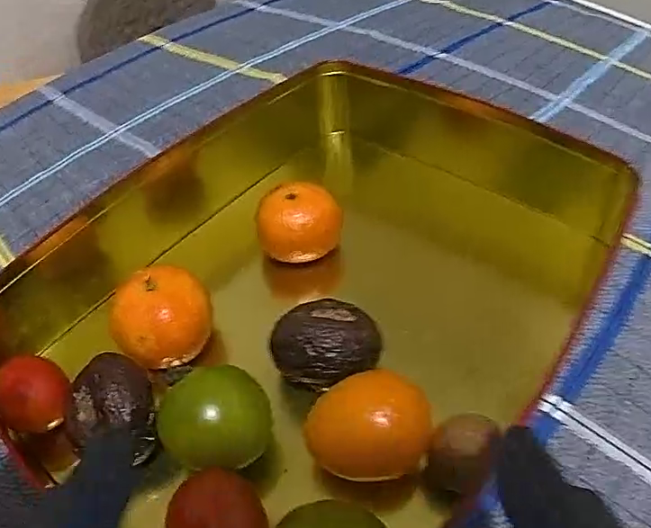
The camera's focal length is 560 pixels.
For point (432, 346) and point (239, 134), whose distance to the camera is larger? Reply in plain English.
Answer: Comparing point (239, 134) and point (432, 346), the more distant object is point (239, 134).
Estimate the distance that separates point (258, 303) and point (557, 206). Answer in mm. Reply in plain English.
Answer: Taking depth into account, point (258, 303) and point (557, 206) are 148 millimeters apart.
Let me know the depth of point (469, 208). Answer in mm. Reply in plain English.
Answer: The image puts point (469, 208) at a depth of 265 millimeters.
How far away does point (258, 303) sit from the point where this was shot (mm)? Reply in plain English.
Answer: From the viewpoint of this photo, point (258, 303) is 231 millimeters away.
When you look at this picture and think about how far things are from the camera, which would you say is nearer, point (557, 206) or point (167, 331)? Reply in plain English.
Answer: Between point (167, 331) and point (557, 206), the nearer to the camera turns out to be point (167, 331).
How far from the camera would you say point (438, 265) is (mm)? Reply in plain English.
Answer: The distance between the camera and point (438, 265) comes out to 240 millimeters.
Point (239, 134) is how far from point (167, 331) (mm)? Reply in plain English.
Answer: Point (167, 331) and point (239, 134) are 112 millimeters apart.
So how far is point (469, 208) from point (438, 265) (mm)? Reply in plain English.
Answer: Going straight from point (469, 208) to point (438, 265) covers 43 millimeters.
